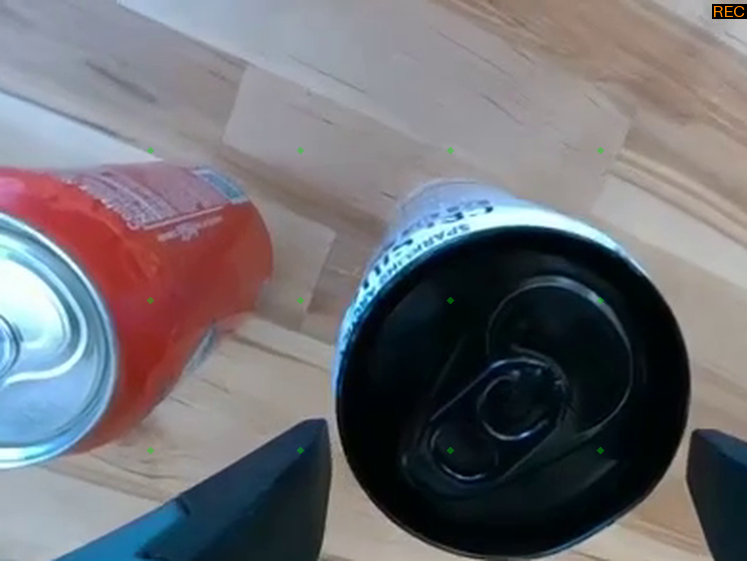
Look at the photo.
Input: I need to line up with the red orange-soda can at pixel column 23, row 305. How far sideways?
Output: left by 9.8 centimeters
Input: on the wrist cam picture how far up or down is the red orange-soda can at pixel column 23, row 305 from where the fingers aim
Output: up by 2.0 centimeters
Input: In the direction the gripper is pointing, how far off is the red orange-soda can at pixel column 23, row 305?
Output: 2.1 centimeters
